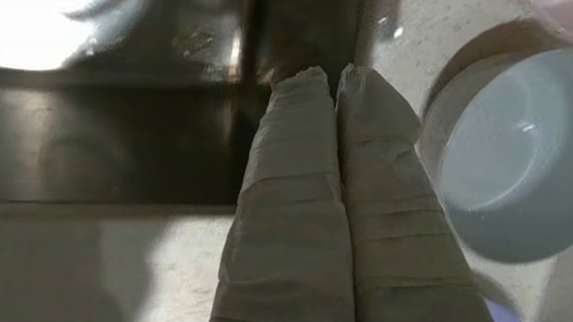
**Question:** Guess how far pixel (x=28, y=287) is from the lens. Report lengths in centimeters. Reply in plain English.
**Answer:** About 31.2cm.

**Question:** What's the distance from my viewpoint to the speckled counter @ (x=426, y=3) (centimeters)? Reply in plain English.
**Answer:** Roughly 31.2cm.

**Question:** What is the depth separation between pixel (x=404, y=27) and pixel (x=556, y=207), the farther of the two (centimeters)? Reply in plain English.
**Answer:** My estimate is 4.8cm.

